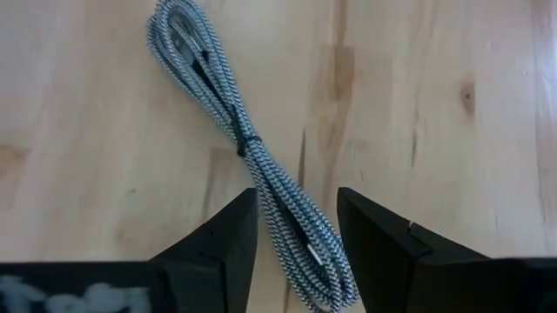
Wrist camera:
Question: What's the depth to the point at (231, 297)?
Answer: The point at (231, 297) sits about 6.3 cm away.

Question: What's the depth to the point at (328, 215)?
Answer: The point at (328, 215) sits about 13.4 cm away.

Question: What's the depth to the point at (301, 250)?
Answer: The point at (301, 250) sits about 12.2 cm away.

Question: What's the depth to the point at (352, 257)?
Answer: The point at (352, 257) sits about 9.2 cm away.

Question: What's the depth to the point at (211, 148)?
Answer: The point at (211, 148) sits about 13.9 cm away.

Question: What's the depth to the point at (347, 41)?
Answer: The point at (347, 41) sits about 15.2 cm away.

